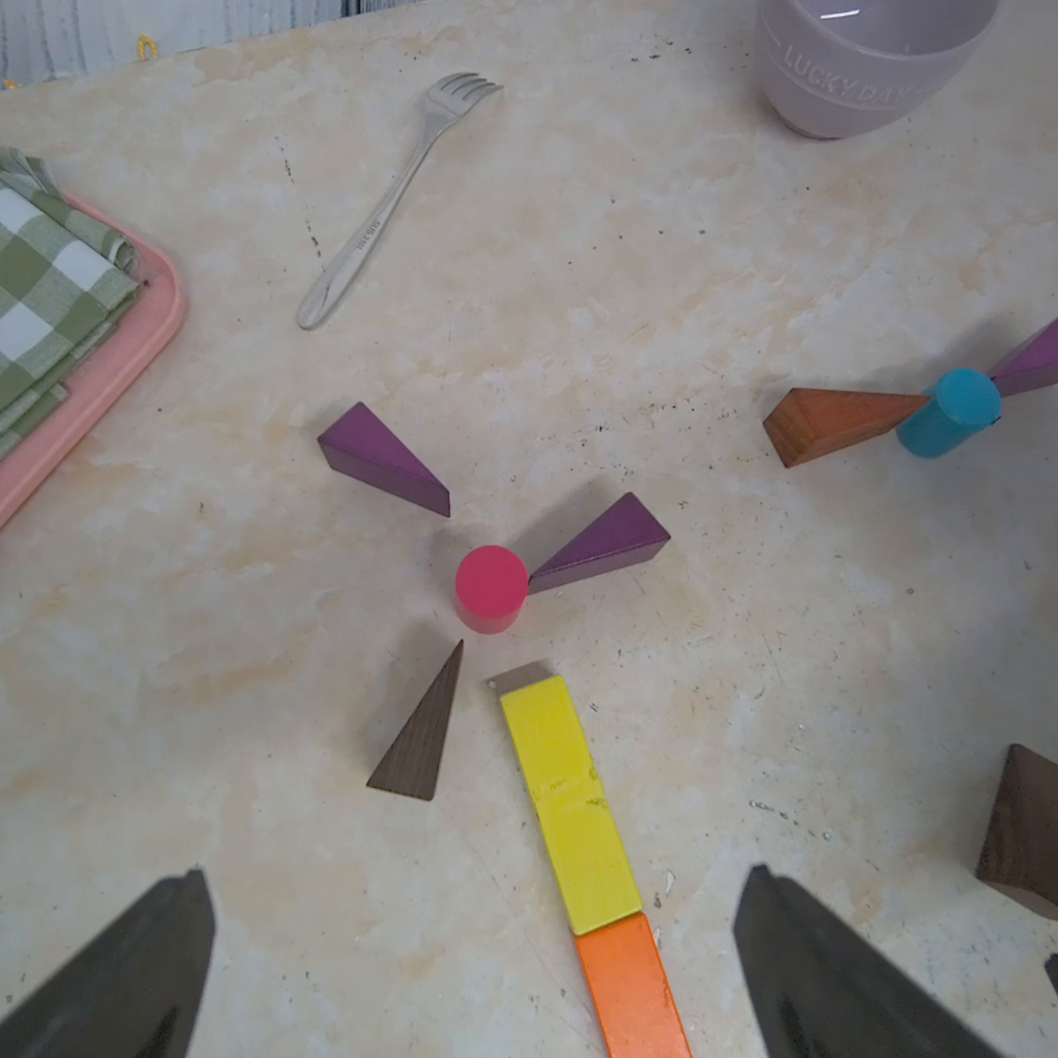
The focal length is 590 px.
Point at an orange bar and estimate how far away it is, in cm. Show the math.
Position in the image: (629, 990)
Endpoints: (595, 1007), (668, 983)
Span in the image = sqrt((668 - 595)^2 + (1007 - 983)^2) = 77 px
Physical span: about 2.8 cm
Depth = focal length * physical span / span in the image = 590 * 2.8 / 77 = 21.5 cm
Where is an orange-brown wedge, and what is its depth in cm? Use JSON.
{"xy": [828, 426], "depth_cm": 26.8}
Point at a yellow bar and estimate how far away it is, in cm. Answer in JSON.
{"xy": [570, 805], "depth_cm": 23.5}
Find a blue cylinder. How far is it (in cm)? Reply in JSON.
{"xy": [951, 413], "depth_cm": 26.6}
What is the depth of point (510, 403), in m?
0.30
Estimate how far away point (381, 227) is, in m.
0.32
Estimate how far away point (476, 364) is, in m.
0.30
